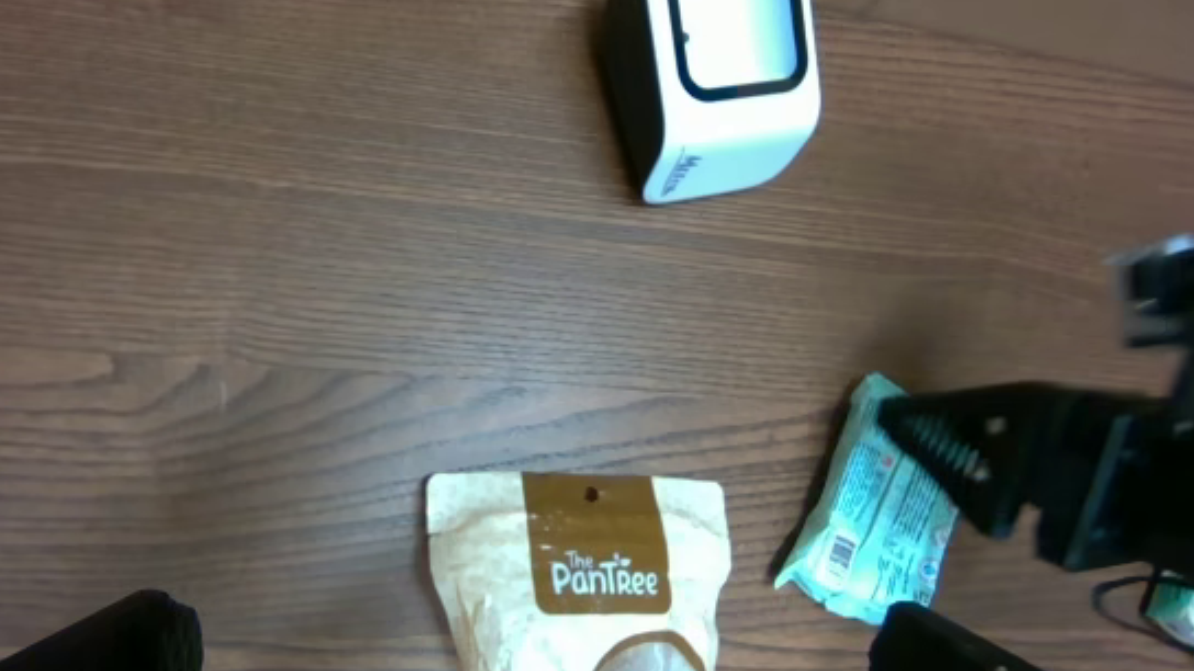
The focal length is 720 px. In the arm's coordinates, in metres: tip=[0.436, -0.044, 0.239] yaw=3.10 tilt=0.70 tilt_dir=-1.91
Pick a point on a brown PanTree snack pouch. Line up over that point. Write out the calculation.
Brown PanTree snack pouch: pixel (578, 558)
Spot straight below the gripper: (396, 560)
Gap right in the picture ≈ 0.077 m
Gap up in the picture ≈ 0.002 m
Picture right, in the arm's axes = (cos(yaw), sin(yaw)) = (cos(3.10), sin(3.10)) = (-0.999, 0.042)
Picture up, in the arm's axes = (-sin(yaw), cos(yaw)) = (-0.042, -0.999)
Move = gap right × picture right + gap up × picture up = 0.077 × (-0.999, 0.042) + 0.002 × (-0.042, -0.999) = (-0.077, 0.001) m
New position = tip + move = (0.436, -0.044) + (-0.077, 0.001) = (0.359, -0.043) m
Distance to move = √((-0.077)² + 0.001²) = 0.077 m
Lined up already (within 0.02 m)? 0.077 ≥ 0.02, so no
